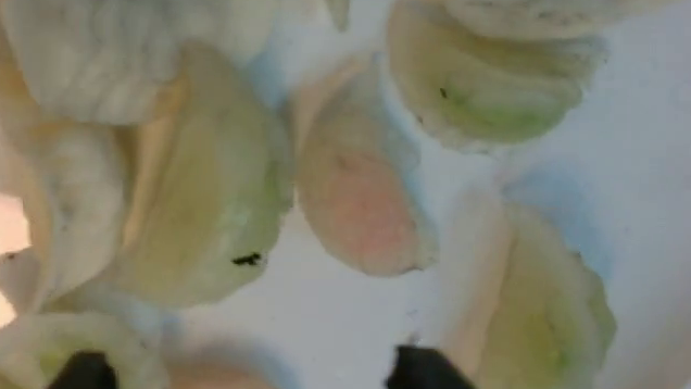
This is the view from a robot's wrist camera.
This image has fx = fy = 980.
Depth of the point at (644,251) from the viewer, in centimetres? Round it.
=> 24
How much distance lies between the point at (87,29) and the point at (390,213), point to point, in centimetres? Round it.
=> 8
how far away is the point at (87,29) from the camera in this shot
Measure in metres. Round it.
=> 0.17
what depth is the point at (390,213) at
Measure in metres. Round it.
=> 0.21
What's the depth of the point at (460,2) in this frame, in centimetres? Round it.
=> 19
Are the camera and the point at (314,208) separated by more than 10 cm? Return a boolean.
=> true
